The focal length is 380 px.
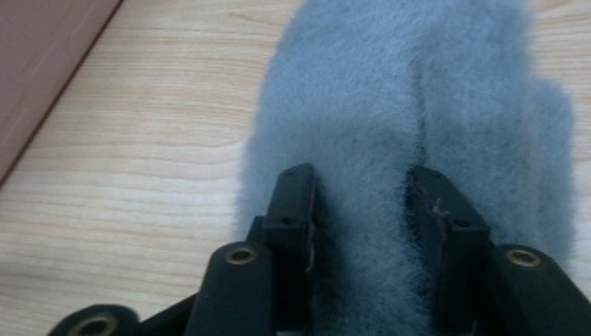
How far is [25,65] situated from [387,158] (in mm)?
210

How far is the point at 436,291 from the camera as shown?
0.078m

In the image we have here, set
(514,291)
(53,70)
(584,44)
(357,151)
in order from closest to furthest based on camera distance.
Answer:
(514,291) < (357,151) < (584,44) < (53,70)

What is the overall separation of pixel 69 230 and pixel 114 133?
2.20 inches

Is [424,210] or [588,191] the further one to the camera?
[588,191]

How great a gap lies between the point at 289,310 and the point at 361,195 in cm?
3.8

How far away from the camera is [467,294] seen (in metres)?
0.074

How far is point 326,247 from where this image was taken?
0.319 feet

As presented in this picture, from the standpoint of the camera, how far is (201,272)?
0.160 m

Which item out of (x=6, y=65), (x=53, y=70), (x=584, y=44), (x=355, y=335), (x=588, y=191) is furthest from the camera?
(x=53, y=70)

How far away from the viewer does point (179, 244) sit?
16.9 cm

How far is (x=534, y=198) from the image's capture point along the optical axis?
11.2 centimetres

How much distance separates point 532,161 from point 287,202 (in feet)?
0.261

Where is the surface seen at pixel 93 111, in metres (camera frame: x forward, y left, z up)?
(0.227, 0.116, 0.033)

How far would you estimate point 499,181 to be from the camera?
0.103m

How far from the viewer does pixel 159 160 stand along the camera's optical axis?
196 millimetres

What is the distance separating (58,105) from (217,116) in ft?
0.352

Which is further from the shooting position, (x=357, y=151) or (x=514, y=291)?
(x=357, y=151)

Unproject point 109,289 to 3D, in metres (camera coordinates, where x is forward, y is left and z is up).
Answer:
(0.167, 0.080, -0.053)

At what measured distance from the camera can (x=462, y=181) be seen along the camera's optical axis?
106 mm

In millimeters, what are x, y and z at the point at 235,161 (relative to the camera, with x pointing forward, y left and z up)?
(185, 29, 3)

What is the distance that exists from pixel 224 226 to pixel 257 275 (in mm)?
107

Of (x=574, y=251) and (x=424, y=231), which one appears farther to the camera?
(x=574, y=251)
